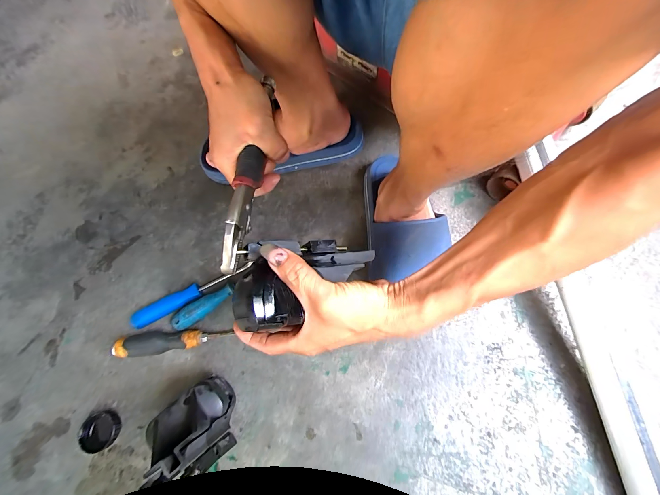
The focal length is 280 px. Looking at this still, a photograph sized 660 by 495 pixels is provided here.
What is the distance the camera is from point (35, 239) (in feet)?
1.516

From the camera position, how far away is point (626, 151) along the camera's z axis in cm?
17.7

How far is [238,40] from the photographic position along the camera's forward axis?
279mm

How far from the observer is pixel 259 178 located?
0.925 ft

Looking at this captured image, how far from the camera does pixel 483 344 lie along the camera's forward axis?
393 mm

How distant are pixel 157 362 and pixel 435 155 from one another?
0.434m

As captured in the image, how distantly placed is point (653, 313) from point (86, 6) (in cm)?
128.0

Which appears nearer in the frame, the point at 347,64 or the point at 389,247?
the point at 389,247

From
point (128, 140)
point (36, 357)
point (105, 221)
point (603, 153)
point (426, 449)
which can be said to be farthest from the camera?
point (128, 140)

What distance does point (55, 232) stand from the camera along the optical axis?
1.533ft

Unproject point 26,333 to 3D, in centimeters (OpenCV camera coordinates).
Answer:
(-44.7, 12.7, 40.9)

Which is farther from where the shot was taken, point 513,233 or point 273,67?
point 273,67

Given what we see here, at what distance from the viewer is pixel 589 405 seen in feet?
1.181

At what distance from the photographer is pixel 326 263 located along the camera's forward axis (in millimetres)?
270

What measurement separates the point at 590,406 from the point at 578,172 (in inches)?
13.69

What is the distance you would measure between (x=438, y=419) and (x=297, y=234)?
0.328 meters

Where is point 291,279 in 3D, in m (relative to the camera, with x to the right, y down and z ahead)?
(-0.031, 0.026, 0.221)

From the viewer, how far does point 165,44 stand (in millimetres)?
621

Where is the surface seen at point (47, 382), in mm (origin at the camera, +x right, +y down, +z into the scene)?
(-395, 189, 388)

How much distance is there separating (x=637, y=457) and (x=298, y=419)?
391 millimetres

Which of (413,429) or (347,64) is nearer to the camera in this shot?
(413,429)

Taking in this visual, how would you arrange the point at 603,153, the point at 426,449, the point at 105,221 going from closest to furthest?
the point at 603,153
the point at 426,449
the point at 105,221
